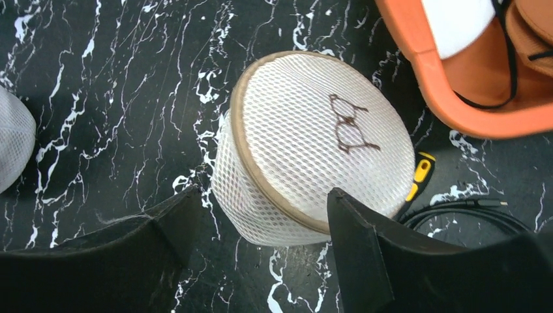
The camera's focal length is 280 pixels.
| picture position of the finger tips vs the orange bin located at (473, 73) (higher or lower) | lower |
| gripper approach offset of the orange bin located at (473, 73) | 16 centimetres |
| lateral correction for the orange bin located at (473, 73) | right |
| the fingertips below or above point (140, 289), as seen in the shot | above |
